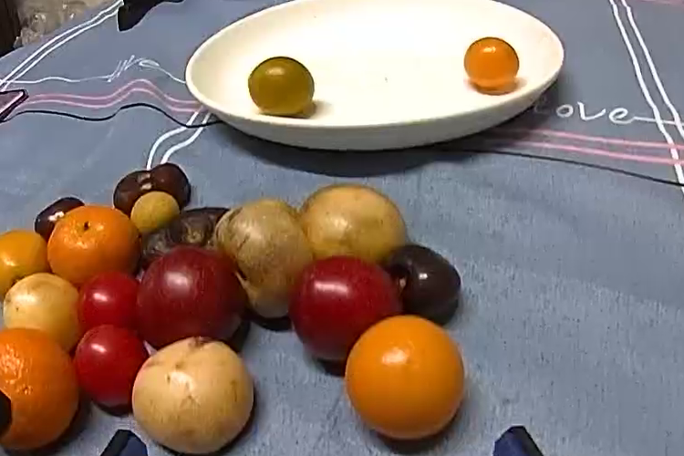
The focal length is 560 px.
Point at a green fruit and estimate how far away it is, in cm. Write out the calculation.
Position in the image: (278, 84)
Edges: (248, 86), (313, 86)
Size in pixels = 313 − 248 = 65 px
True size ≈ 3.9 cm
Distance = focal length × true size / size in pixels = 560 × 3.9 / 65 = 33.6 cm
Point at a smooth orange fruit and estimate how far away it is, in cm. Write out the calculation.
Position in the image: (405, 368)
Edges: (404, 316), (404, 439)
Size in pixels = 439 − 316 = 123 px
True size ≈ 3.7 cm
Distance = focal length × true size / size in pixels = 560 × 3.7 / 123 = 16.8 cm
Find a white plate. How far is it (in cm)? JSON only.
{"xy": [379, 51], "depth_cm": 39.9}
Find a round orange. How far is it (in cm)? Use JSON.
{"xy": [25, 364], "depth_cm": 17.3}
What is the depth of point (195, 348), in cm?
18.1
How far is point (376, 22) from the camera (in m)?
0.430
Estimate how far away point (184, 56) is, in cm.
45.9
